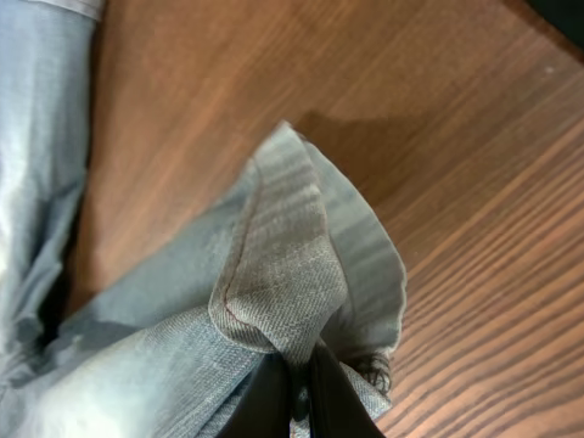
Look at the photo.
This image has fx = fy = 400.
(1) What depth does the camera see pixel x=580, y=411 at? Report lengths in mm.
Solution: Approximately 198 mm.
(2) How much distance lies between pixel x=3, y=276 and pixel x=565, y=304, point to point? Report lengths in mm.
Solution: Around 377 mm.
(3) dist pixel x=35, y=207 to pixel x=556, y=49? Report lengths in mm.
Solution: About 331 mm, straight-line.
(4) Which one is more distant from the lens: pixel x=174, y=201 or pixel x=565, y=304?
Solution: Probably pixel x=174, y=201.
(5) At what distance from the camera does pixel x=424, y=89 appear? Report lengths in mm.
Solution: 198 mm, roughly.
(6) For this image, determine the depth of pixel x=35, y=207. Report lengths in mm.
Solution: About 287 mm.
(7) Pixel x=3, y=276 — depth? Report lengths in mm.
Solution: Looks like 308 mm.
(8) Tell me how far into the scene pixel x=556, y=49 sits, measured from the camera. Report lengths in mm.
Solution: About 173 mm from the camera.
